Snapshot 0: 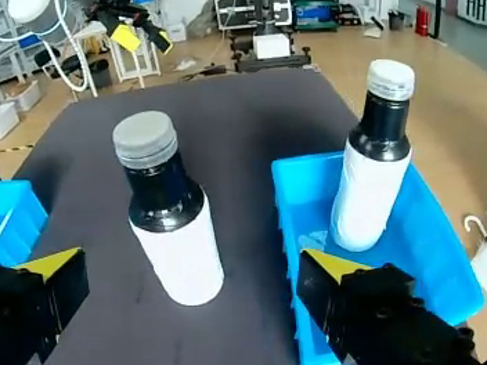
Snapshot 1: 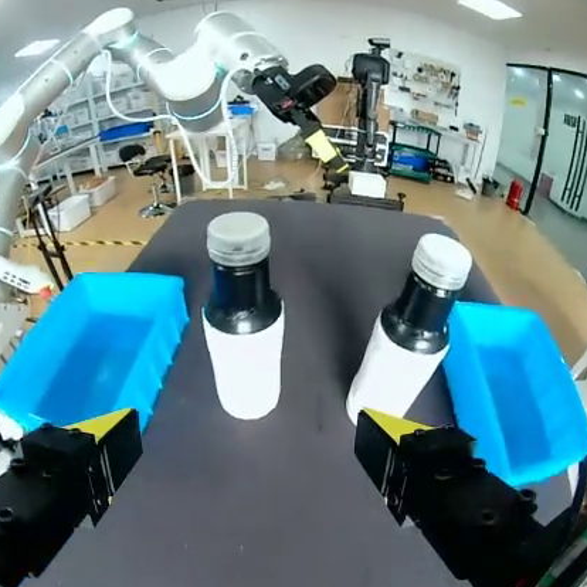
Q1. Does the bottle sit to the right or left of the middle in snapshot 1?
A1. right

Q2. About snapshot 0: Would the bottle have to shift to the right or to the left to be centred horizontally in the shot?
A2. right

